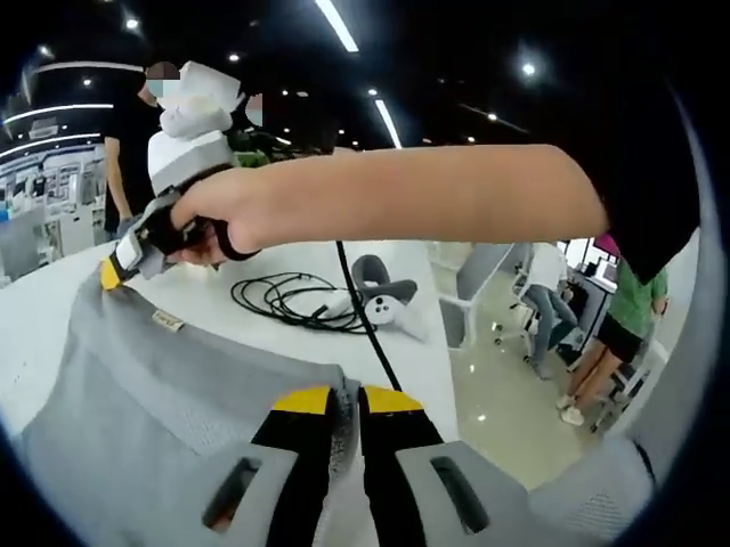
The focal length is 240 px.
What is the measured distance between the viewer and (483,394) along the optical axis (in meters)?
1.427

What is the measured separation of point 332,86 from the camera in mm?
2947

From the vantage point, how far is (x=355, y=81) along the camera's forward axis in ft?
9.196

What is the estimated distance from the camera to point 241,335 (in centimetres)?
35.5

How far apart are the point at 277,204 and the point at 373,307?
1.179 ft

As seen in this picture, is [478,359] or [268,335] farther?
[478,359]

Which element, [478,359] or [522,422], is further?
[478,359]

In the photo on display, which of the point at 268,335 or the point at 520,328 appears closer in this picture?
the point at 268,335

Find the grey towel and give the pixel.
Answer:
(171, 388)

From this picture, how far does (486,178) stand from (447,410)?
0.297 meters

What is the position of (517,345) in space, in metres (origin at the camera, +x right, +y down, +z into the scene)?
(1.687, 0.712, 2.069)

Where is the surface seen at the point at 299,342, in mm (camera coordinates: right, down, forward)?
(-93, 104, 375)

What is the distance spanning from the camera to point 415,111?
11.180 feet

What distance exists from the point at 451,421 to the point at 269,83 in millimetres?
4453

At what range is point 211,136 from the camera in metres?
0.132

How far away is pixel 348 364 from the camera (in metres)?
0.350

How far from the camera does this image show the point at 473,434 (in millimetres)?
1102

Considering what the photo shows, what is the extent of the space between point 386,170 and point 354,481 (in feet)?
0.862
